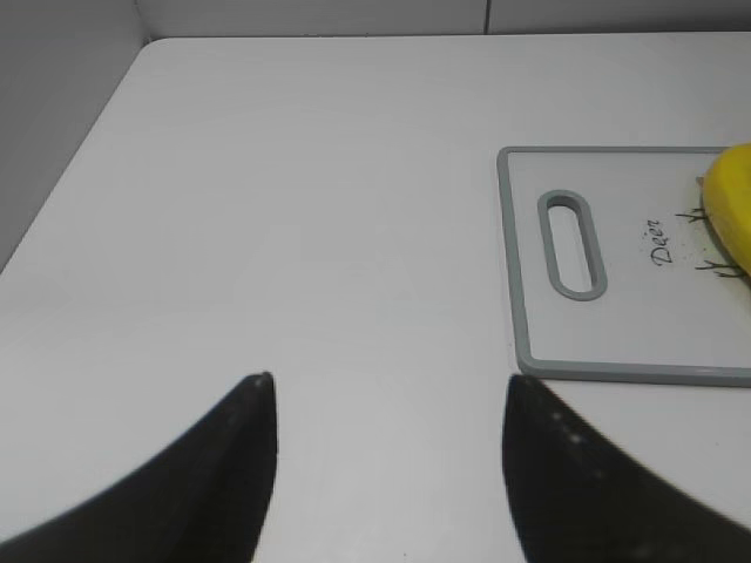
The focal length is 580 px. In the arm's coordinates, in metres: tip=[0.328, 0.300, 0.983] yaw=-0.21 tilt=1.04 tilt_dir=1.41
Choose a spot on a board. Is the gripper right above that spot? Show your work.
Board: pixel (622, 318)
Spot straight below the gripper: below the picture
Error right in the picture ≈ 0.142 m
Error up in the picture ≈ 0.166 m
Picture right, in the arm's axes = (cos(yaw), sin(yaw)) = (cos(-0.21), sin(-0.21)) = (0.978, -0.208)
Picture up, in the arm's axes = (-sin(yaw), cos(yaw)) = (0.208, 0.978)
Move = error right * picture right + error up * picture up = 0.142 * (0.978, -0.208) + 0.166 * (0.208, 0.978) = (0.173, 0.133) m
Target = tip + move = (0.328, 0.300) + (0.173, 0.133) = (0.501, 0.433) m
Distance to move = sqrt(0.173^2 + 0.133^2) = 0.218 m
Lined up (within 0.02 m)? 0.218 >= 0.02, so no
